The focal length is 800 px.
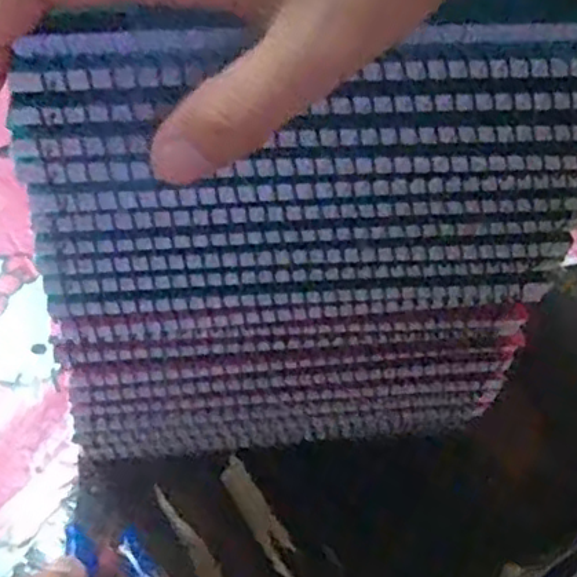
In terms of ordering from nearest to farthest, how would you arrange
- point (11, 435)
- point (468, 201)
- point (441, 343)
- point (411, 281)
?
1. point (468, 201)
2. point (411, 281)
3. point (441, 343)
4. point (11, 435)

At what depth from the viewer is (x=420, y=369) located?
1.199 ft

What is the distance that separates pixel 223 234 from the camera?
276 millimetres

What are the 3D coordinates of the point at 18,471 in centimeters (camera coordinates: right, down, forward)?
(-12.9, 8.7, 38.7)

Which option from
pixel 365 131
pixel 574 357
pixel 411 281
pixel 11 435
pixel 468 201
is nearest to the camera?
pixel 365 131

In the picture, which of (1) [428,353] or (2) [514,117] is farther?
(1) [428,353]

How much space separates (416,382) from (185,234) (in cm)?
14.9

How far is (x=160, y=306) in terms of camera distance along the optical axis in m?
0.302

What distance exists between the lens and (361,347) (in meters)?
0.351

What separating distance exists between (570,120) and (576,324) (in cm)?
25.9

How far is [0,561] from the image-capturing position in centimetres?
36.6

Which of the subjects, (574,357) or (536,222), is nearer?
(536,222)

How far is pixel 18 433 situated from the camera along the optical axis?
395 mm

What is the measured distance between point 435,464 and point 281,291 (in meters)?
0.229

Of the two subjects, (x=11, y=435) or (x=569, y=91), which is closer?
(x=569, y=91)

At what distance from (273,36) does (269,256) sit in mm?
104

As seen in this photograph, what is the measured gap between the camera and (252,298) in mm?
307

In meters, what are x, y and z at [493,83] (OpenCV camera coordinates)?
(0.061, -0.061, 0.238)

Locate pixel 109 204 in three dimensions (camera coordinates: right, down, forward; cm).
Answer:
(-5.7, -2.7, 25.3)

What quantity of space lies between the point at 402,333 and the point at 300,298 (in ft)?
0.186

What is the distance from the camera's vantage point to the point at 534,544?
47.0 centimetres

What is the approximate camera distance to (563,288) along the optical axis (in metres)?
0.487

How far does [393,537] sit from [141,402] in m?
0.196
